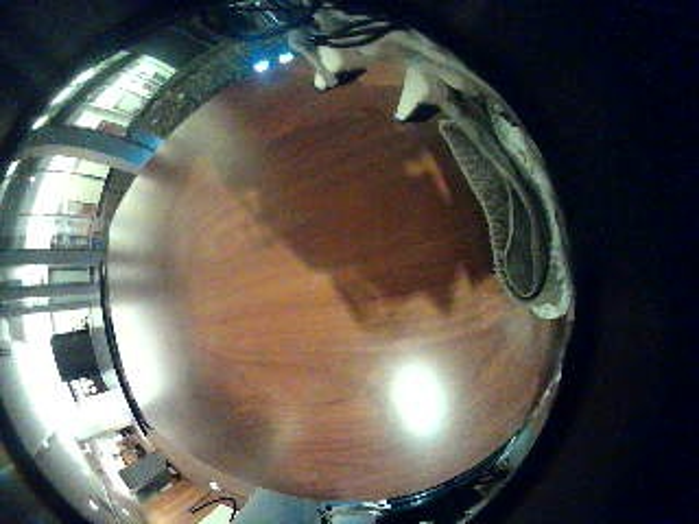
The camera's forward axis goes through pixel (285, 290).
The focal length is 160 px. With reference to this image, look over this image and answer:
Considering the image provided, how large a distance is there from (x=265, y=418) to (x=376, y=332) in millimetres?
117

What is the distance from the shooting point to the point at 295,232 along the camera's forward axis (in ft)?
0.342

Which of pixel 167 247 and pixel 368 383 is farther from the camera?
pixel 167 247

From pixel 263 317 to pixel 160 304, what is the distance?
0.149 metres

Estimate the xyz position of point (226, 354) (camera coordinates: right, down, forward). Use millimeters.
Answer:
(-51, 56, 132)

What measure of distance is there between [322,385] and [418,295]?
0.084 m

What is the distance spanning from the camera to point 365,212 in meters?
0.087

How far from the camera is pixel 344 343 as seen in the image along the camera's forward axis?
95mm

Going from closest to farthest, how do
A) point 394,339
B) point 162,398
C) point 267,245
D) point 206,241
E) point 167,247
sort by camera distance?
point 394,339
point 267,245
point 206,241
point 167,247
point 162,398

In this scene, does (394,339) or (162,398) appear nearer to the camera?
(394,339)

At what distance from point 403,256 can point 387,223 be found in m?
0.021

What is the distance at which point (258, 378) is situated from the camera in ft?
0.393

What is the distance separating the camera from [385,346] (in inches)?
3.36

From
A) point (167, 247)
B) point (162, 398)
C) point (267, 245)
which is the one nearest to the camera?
point (267, 245)

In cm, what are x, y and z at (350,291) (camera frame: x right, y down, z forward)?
(3.9, 0.1, 9.3)

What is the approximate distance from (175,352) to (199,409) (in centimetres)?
7.6

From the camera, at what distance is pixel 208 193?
13.5 centimetres

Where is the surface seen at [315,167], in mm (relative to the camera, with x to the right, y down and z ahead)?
(22, -87, 96)

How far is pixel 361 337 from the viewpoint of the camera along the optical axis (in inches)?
3.57

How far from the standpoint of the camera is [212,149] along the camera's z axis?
13.5cm

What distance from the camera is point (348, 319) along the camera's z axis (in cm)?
9.4

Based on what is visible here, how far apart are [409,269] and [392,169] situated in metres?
0.067

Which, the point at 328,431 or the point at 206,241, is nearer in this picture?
the point at 328,431
